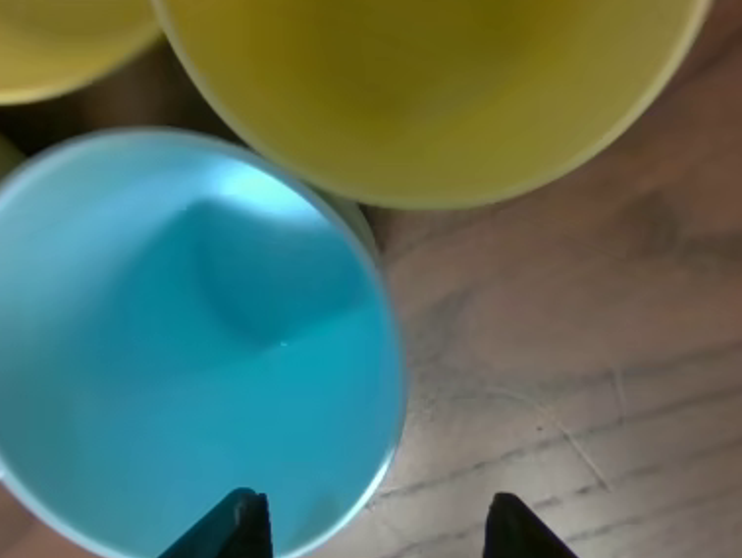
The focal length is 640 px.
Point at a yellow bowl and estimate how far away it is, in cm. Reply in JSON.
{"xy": [428, 77], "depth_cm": 16.3}
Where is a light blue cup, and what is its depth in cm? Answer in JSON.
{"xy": [175, 364], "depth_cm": 15.9}
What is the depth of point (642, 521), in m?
0.199
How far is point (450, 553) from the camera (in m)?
0.207
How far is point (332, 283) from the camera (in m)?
0.176
